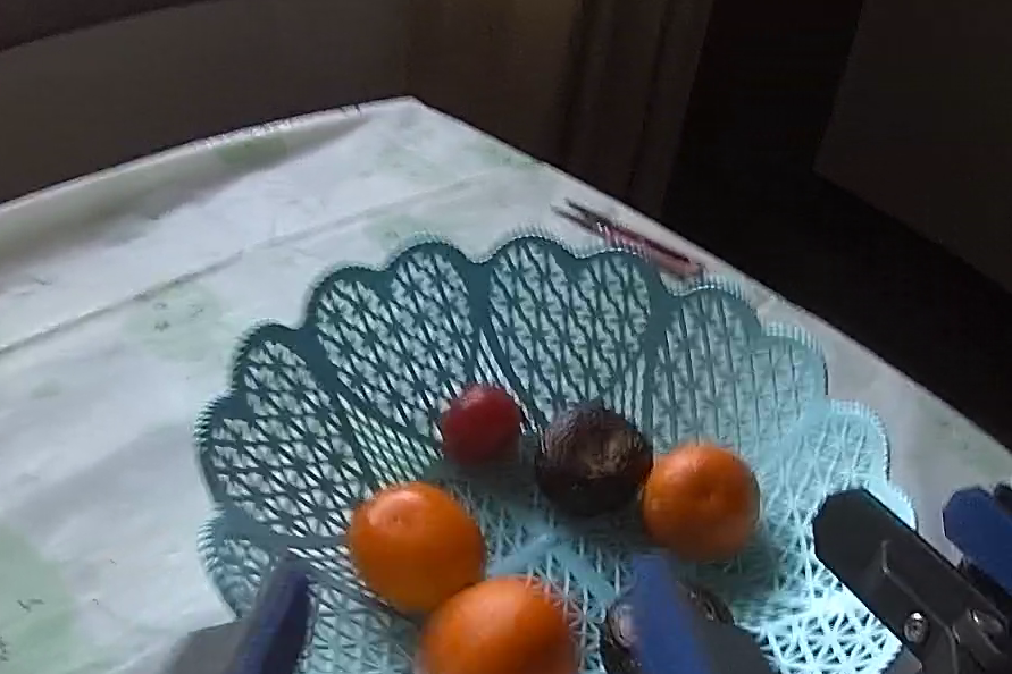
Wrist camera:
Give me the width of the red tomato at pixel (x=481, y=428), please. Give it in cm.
2.9 cm.
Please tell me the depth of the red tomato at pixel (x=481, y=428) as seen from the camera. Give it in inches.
9.5 in.
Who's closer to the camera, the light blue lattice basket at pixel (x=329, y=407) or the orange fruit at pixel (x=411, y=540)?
The orange fruit.
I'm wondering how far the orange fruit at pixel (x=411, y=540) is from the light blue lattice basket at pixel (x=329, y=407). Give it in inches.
2.6 in.
